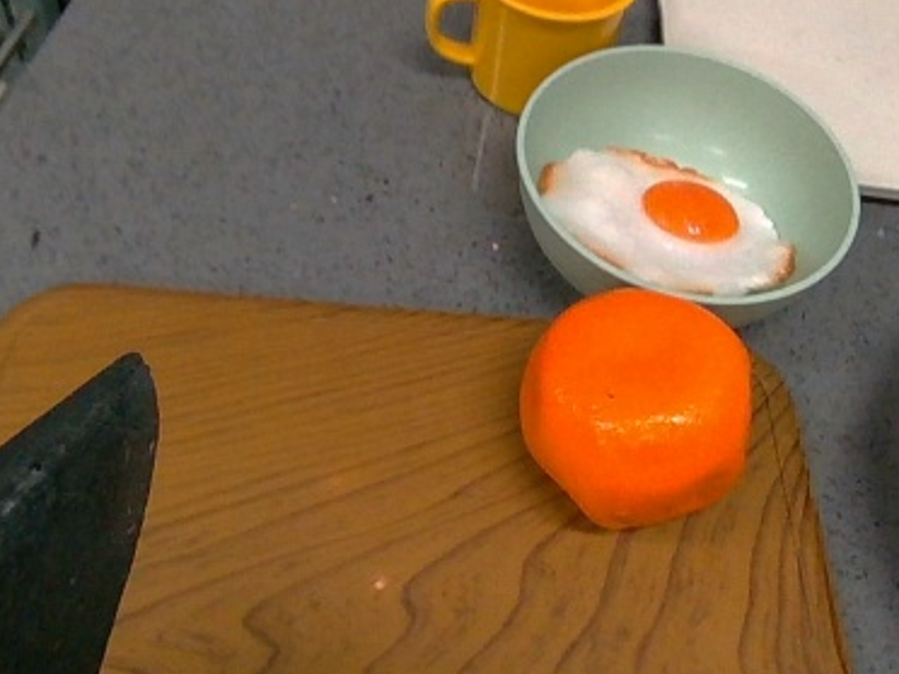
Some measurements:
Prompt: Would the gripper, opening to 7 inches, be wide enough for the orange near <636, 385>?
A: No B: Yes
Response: B

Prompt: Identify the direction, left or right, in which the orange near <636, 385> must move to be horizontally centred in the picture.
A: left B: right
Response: A

